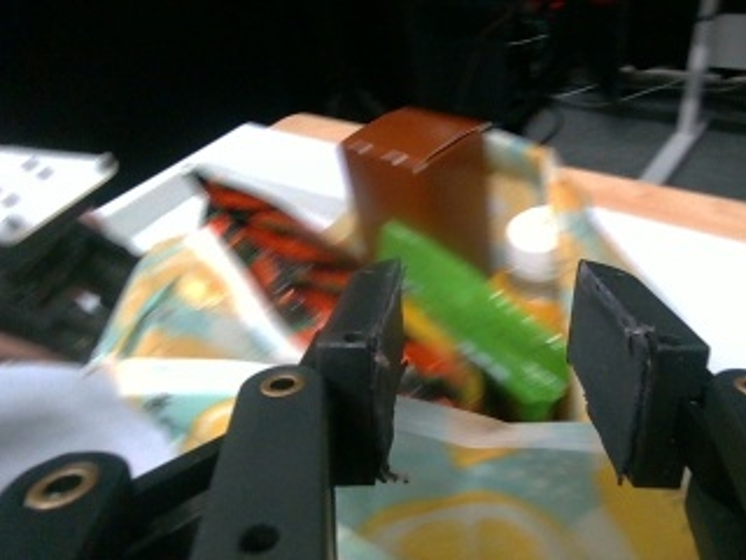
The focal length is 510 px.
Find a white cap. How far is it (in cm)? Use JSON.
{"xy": [532, 227], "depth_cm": 21.2}
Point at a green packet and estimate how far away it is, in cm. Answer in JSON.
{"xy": [504, 344], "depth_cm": 20.0}
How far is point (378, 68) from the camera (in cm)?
174.3
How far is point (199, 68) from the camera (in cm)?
135.7
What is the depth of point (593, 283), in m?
0.096
